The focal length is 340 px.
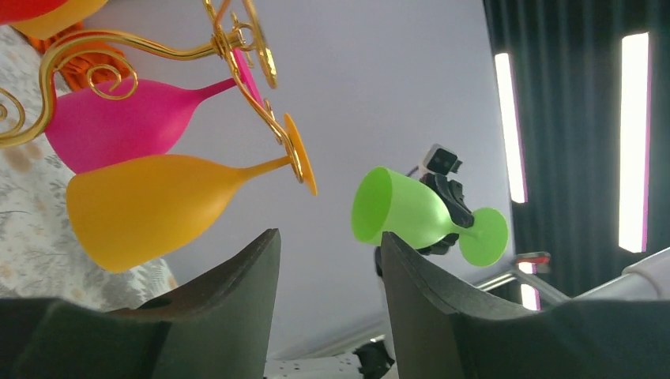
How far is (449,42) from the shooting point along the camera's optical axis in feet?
2.856

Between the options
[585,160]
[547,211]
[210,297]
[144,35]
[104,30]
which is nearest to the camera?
[210,297]

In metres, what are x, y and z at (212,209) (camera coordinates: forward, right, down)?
(0.280, -0.103, 0.014)

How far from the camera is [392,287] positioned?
0.386 ft

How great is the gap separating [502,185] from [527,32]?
5.843ft

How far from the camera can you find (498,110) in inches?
37.51

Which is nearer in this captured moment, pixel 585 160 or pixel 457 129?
pixel 457 129

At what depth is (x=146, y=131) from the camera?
29.8 cm

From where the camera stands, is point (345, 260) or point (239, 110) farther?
point (345, 260)

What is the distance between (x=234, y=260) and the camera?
0.106 metres

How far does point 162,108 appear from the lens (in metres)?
0.301

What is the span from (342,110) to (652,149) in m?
1.949

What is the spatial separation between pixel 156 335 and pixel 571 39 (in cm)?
258.3

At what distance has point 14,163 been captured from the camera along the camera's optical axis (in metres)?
0.449

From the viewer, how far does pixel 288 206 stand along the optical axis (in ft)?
2.935

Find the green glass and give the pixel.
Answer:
[410,212]

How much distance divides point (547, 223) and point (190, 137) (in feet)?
9.944

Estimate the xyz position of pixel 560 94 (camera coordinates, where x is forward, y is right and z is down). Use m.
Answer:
(2.222, 1.479, -0.655)
